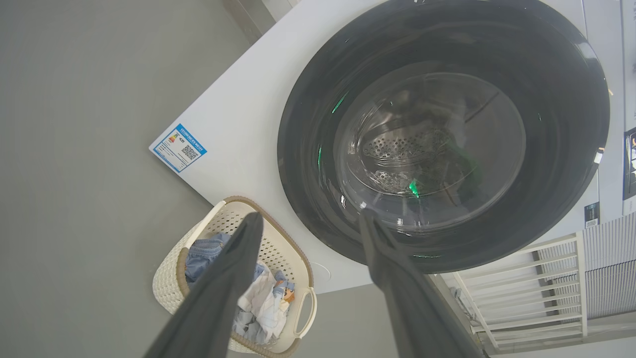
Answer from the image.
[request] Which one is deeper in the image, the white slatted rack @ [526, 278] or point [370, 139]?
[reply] the white slatted rack @ [526, 278]
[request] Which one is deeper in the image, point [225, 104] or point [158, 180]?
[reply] point [158, 180]
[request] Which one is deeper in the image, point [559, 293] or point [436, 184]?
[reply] point [559, 293]
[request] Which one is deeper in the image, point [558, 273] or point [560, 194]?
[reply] point [558, 273]
